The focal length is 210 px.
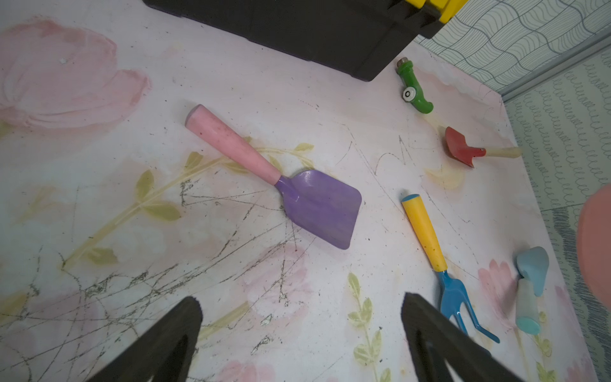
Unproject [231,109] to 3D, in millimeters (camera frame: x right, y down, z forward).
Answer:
(-81, -83, 248)

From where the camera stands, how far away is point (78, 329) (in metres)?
0.149

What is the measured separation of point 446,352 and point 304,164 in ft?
0.709

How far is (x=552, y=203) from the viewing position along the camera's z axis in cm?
55.1

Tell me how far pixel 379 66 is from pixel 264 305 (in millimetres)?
350

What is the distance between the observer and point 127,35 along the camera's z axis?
223mm

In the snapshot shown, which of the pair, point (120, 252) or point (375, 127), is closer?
point (120, 252)

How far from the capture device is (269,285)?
20.9cm

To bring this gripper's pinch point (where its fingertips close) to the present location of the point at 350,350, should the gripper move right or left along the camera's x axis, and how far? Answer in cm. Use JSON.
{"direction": "right", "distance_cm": 5.1}

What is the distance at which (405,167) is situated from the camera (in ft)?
1.138

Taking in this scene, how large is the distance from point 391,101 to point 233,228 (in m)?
0.341

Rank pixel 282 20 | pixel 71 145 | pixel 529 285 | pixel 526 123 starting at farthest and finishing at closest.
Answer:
pixel 526 123 > pixel 529 285 > pixel 282 20 > pixel 71 145

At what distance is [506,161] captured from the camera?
51.1 centimetres

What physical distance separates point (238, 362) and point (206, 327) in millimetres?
39

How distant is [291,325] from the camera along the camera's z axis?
0.678 feet

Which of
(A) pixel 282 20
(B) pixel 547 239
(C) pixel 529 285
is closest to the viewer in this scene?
(A) pixel 282 20

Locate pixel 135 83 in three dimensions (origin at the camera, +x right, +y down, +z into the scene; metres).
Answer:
(-0.165, -0.095, 0.212)

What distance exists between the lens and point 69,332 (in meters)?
0.147

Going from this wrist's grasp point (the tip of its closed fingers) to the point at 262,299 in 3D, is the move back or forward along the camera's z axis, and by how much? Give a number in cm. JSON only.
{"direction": "forward", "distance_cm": 10.7}

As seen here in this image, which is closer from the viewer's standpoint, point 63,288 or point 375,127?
point 63,288

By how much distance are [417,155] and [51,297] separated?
45.0 cm

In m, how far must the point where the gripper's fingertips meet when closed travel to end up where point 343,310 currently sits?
0.163

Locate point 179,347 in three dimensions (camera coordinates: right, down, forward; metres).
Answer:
(-0.047, 0.059, 0.083)

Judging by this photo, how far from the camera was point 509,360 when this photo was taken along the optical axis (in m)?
0.318

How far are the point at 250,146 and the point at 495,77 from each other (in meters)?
0.781

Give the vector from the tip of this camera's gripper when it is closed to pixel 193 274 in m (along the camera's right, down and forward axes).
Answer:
(-0.094, 0.021, 0.091)
